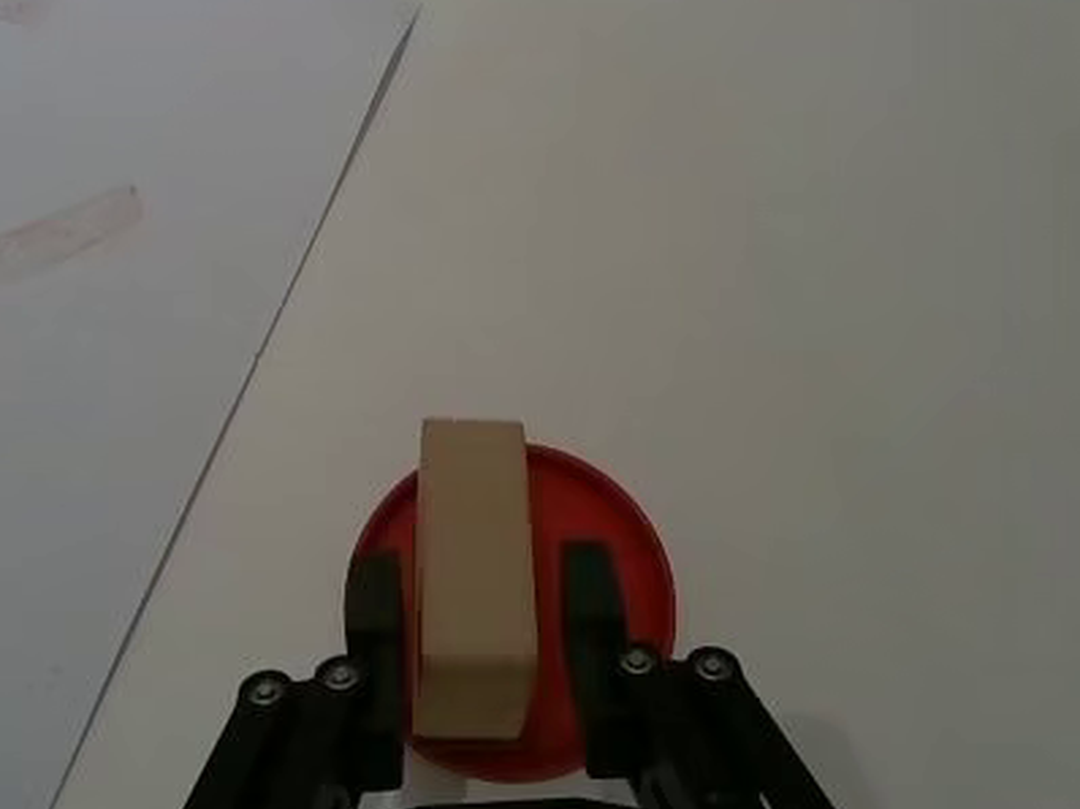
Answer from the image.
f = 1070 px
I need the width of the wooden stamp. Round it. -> Just about 2 cm.
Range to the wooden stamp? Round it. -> Somewhere near 16 cm.
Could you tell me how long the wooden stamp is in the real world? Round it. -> I'd put the wooden stamp at 5 cm.
